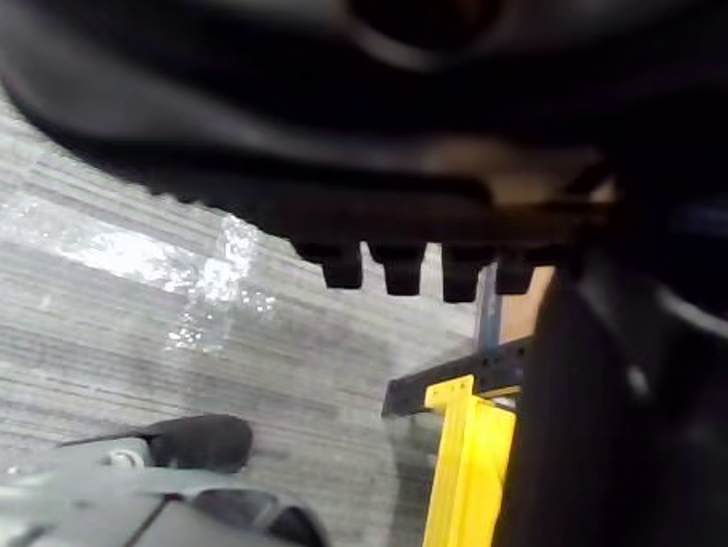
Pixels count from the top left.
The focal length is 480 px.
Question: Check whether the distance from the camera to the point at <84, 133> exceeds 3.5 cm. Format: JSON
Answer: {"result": true}

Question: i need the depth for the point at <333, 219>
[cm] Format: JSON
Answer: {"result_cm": 7.0}

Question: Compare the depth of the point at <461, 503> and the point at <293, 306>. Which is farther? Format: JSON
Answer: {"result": "point at <293, 306>"}

